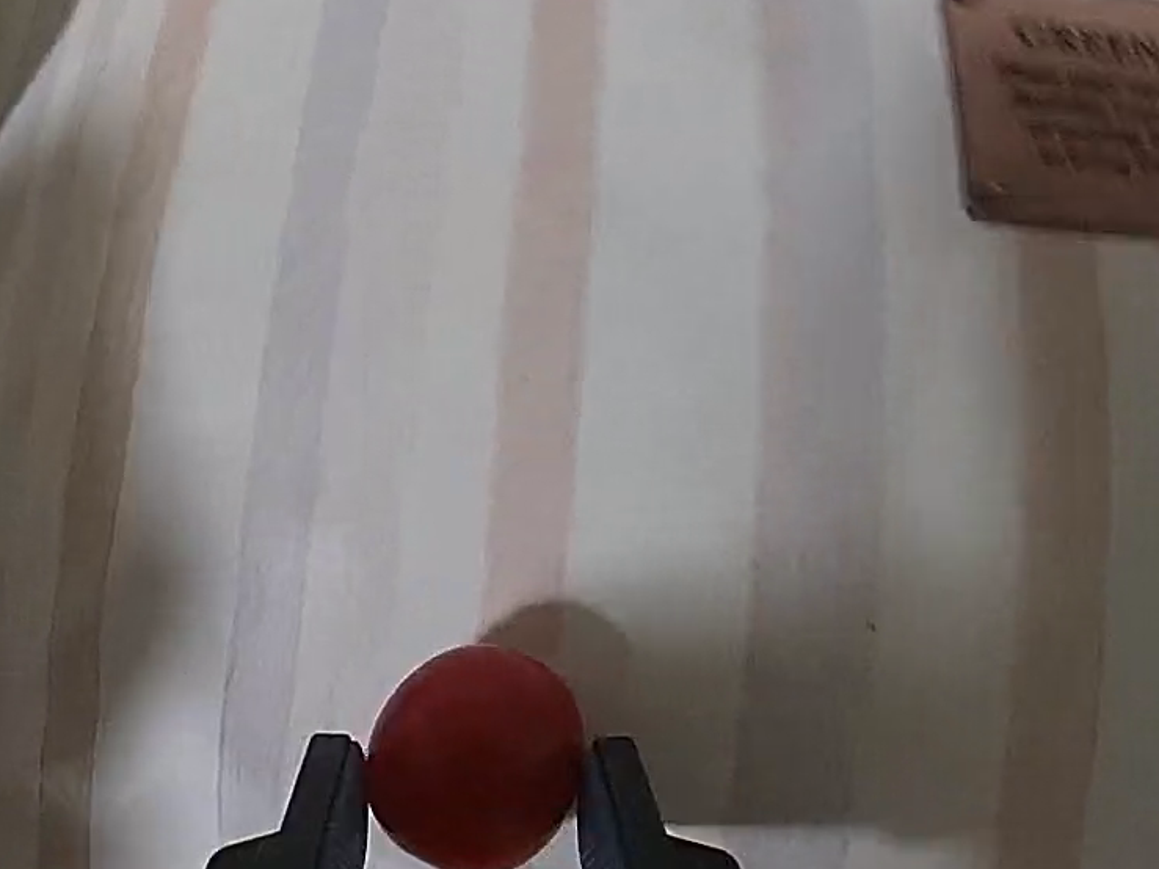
**Question:** What width must the gripper clear to close on the fruit at (479,744)?
**Answer:** approximately 3 centimeters

**Question:** Estimate depth: the fruit at (479,744).
**Answer:** approximately 12 centimeters

**Question:** How far is the fruit at (479,744) to the small card at (1106,115)?
**Answer:** approximately 14 centimeters

